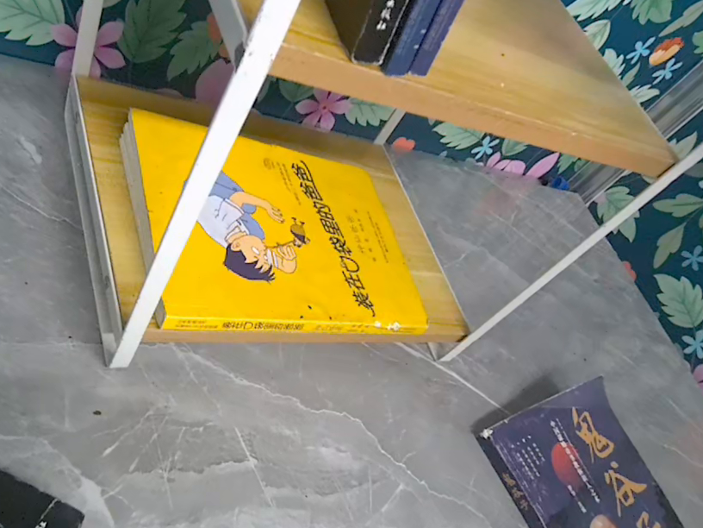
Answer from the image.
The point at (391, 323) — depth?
about 41.5 centimetres
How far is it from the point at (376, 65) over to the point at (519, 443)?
about 34.2 centimetres
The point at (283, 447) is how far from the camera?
about 36.1 centimetres
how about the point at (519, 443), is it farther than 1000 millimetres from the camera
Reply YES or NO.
NO
